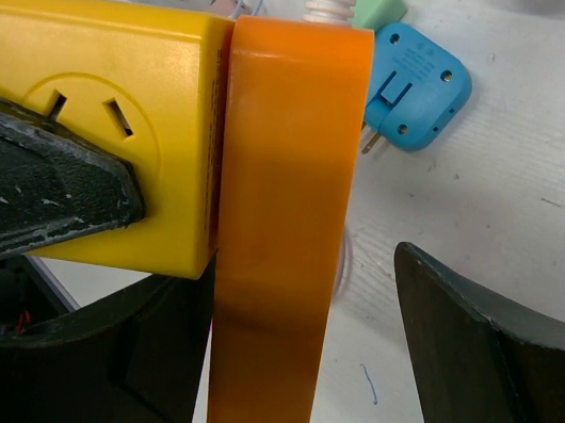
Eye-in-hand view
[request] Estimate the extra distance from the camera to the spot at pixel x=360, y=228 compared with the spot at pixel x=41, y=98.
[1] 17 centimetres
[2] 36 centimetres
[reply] [1]
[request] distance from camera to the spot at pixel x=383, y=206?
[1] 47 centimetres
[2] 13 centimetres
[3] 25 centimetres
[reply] [3]
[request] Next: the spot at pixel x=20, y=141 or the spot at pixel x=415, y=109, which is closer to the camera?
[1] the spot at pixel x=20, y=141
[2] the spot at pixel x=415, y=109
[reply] [1]
